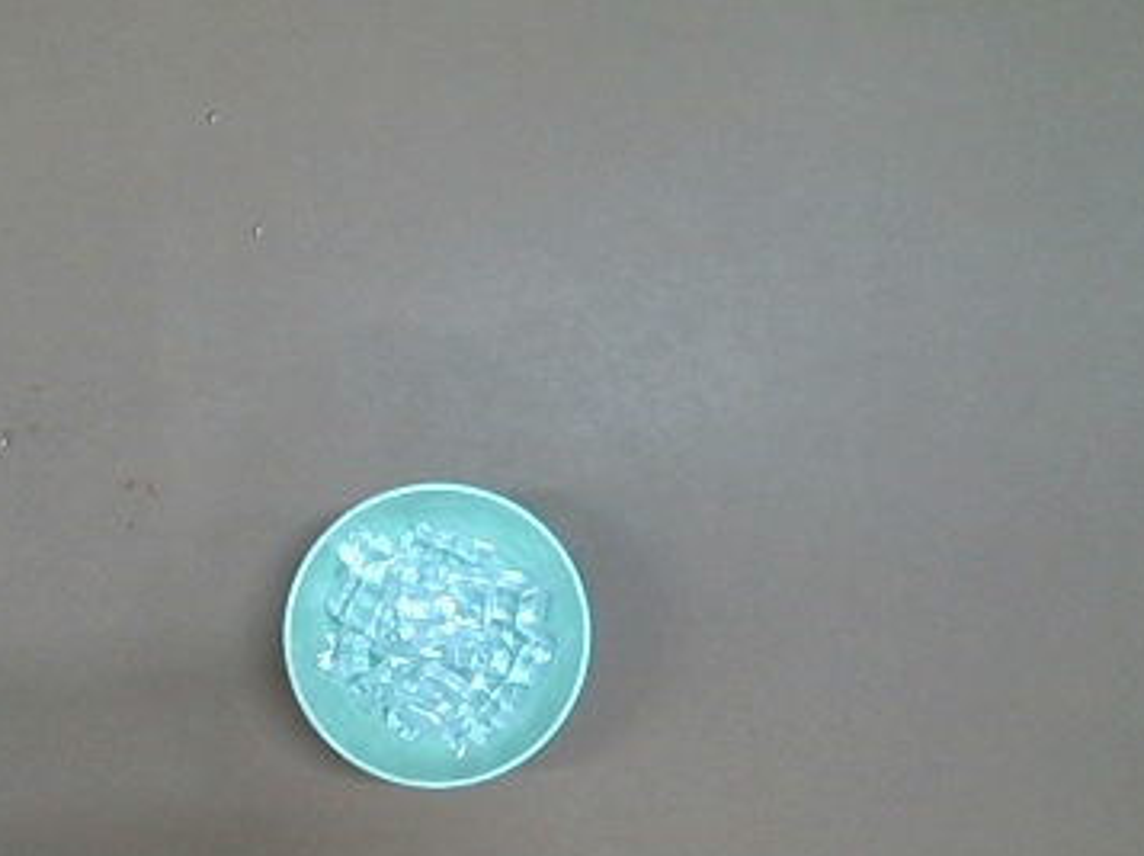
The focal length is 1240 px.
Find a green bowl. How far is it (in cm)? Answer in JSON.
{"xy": [459, 508], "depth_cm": 55.8}
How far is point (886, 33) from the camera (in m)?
0.572
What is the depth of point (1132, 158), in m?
0.580
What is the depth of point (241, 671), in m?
0.596
